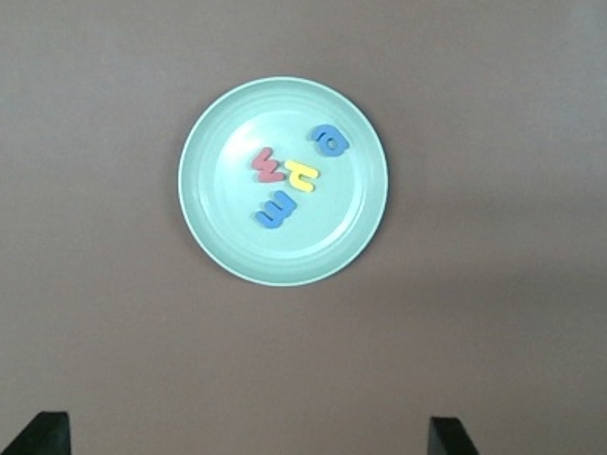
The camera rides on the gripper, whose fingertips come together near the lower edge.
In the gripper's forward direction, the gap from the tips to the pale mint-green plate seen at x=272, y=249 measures 44.1 cm.
